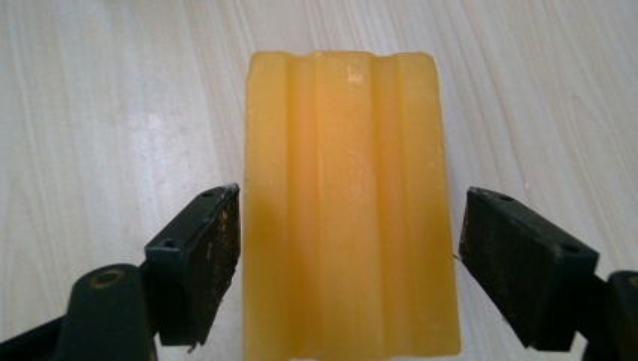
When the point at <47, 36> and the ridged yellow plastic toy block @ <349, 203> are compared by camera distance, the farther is the point at <47, 36>.
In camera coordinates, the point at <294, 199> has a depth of 11.1 cm.
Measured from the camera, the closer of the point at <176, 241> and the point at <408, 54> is the point at <176, 241>.
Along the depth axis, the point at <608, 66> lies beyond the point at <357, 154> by 10.8 cm.
